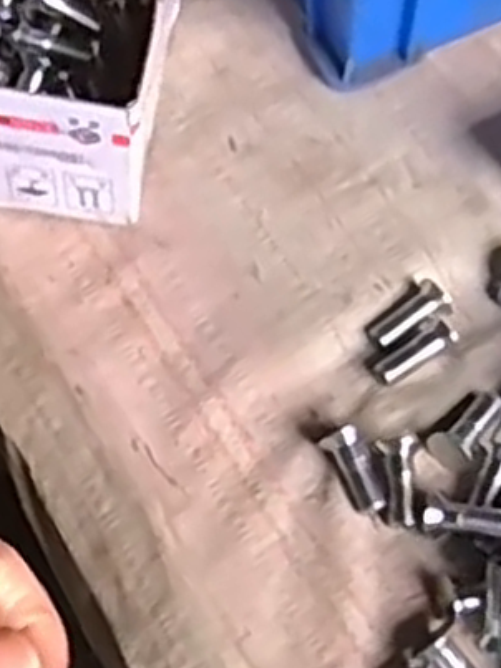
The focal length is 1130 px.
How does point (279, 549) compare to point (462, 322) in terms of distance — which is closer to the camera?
point (279, 549)

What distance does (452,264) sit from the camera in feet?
1.706

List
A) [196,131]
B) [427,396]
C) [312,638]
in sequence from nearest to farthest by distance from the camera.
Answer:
[312,638]
[427,396]
[196,131]

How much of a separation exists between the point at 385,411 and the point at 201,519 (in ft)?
0.303

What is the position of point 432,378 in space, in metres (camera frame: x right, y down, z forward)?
(0.078, 0.020, 0.490)

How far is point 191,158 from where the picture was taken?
1.775 ft

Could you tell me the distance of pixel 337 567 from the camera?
444 mm

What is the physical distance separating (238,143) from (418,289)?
0.114m

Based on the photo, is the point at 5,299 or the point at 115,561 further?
the point at 5,299

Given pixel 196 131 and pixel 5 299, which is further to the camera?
pixel 196 131

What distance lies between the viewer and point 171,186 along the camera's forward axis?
53.4 centimetres

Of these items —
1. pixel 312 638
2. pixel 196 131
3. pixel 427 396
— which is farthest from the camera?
pixel 196 131

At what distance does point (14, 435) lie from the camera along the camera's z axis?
48.1cm

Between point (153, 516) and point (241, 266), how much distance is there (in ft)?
0.412

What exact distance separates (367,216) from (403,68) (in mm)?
86

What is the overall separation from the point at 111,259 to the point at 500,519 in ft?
0.668

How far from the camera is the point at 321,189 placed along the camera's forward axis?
533 mm

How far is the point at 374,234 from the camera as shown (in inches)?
20.55

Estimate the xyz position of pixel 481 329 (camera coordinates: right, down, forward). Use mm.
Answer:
(101, -2, 505)

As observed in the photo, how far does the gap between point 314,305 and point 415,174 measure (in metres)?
0.086

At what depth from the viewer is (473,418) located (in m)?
0.469

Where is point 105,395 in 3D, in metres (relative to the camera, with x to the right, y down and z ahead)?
(-0.061, 0.026, 0.474)

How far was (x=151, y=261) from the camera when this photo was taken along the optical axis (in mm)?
510
